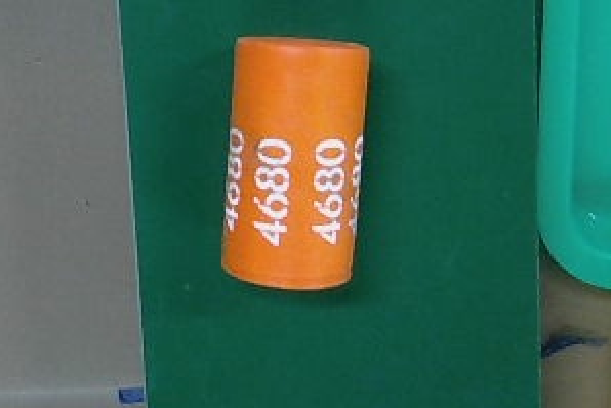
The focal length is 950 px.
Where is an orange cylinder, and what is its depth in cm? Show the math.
Location: (300, 89)
Endpoints: (284, 288), (303, 39)
Span in the image = sqrt((303 - 284)**2 + (288 - 39)**2) = 250 px
True span ~ 8.7 cm
Distance from the camera = focal length * true span / span in the image = 950 * 8.7 / 250 = 33.1 cm
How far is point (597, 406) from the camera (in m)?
0.428
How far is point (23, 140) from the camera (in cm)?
42.1
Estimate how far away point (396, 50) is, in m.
0.340
